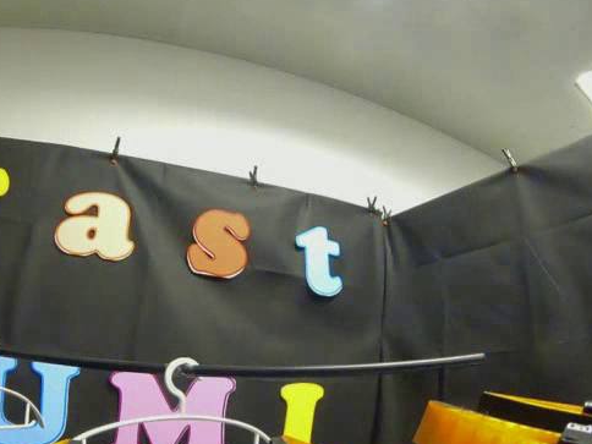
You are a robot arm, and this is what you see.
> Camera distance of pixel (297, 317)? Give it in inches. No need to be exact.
around 46 in
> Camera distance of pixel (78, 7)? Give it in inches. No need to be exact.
around 73 in
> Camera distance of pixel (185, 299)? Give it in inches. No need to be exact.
around 42 in
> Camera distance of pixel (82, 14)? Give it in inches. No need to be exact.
around 75 in
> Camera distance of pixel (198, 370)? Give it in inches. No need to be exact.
around 19 in
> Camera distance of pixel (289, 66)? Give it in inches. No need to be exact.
around 97 in
